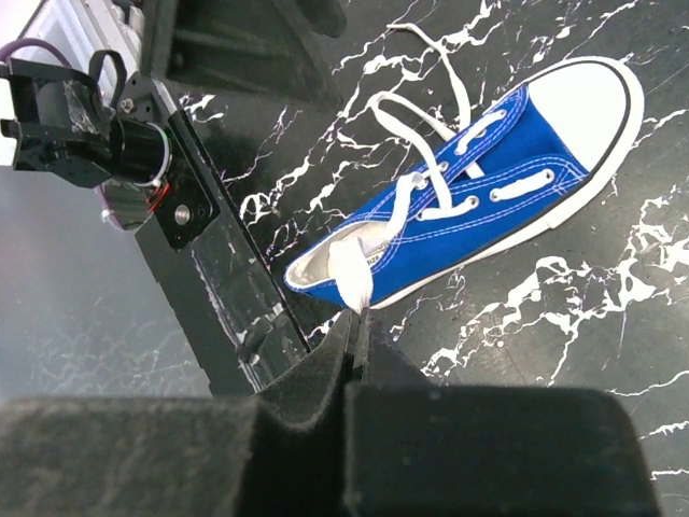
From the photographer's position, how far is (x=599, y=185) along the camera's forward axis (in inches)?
11.09

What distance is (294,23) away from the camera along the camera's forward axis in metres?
0.191

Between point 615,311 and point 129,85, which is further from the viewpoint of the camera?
point 129,85

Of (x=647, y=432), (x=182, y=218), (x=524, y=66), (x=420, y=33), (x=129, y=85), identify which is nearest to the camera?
(x=647, y=432)

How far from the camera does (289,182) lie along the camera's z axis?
0.428 metres

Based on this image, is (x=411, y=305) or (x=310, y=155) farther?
(x=310, y=155)

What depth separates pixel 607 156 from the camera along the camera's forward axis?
0.270 meters

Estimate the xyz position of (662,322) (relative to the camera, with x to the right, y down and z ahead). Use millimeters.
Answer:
(203, 41, 279)

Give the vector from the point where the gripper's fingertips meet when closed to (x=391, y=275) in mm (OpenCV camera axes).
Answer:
(28, -8, 172)

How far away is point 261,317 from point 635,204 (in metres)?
0.320

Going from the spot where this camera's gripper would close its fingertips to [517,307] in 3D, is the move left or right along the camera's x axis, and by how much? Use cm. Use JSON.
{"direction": "right", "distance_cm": 11.9}

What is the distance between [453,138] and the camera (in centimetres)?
31.1

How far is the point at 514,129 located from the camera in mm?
286

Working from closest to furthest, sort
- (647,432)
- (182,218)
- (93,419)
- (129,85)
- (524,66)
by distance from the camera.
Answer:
(93,419) → (647,432) → (524,66) → (182,218) → (129,85)

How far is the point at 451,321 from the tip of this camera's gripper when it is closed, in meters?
0.216

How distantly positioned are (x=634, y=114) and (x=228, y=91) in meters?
0.229

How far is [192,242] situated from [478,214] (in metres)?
0.310

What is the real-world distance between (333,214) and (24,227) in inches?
18.62

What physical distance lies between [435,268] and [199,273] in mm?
260

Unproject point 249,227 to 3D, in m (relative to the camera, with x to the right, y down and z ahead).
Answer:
(-0.088, -0.029, 0.450)

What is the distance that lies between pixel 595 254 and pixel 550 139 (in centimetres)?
8.6

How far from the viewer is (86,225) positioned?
57.6cm

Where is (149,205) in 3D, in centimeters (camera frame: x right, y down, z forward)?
(-20.7, -5.7, 51.7)

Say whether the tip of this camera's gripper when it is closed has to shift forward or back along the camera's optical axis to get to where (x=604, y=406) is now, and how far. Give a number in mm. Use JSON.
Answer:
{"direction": "back", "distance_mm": 117}

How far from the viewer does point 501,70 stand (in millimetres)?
334

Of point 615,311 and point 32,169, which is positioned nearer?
point 615,311

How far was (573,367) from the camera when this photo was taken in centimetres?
30.5
